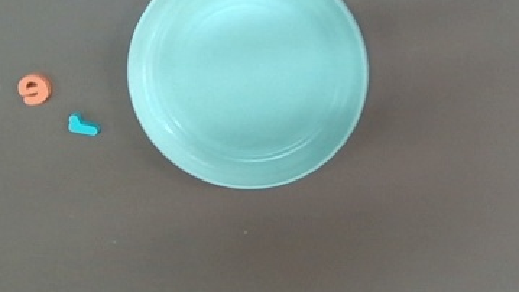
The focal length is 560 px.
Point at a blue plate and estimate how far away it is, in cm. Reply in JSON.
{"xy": [249, 68], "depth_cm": 48.6}
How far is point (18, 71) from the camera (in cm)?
48.4
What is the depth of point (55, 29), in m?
0.47
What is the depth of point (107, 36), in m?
0.48
